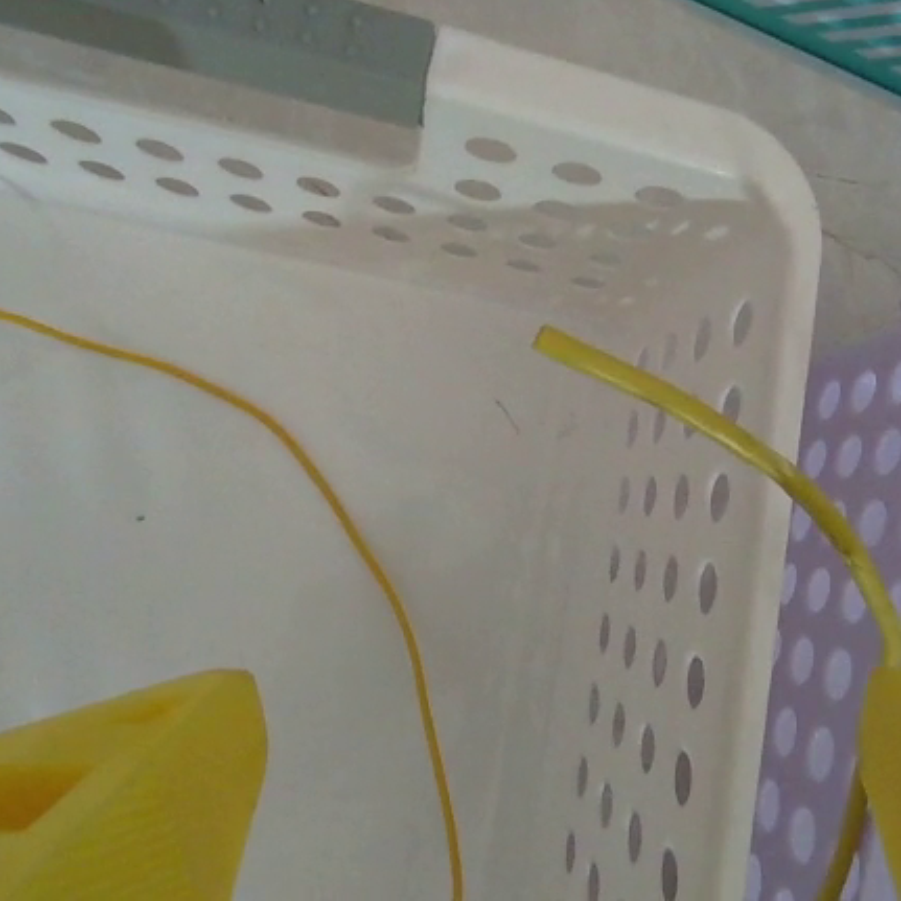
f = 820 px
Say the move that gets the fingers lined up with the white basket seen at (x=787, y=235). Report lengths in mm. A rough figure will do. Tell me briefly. 36 millimetres right and 39 millimetres up should do it.
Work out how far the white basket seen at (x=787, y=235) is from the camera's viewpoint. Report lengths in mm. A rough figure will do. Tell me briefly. About 130 millimetres.
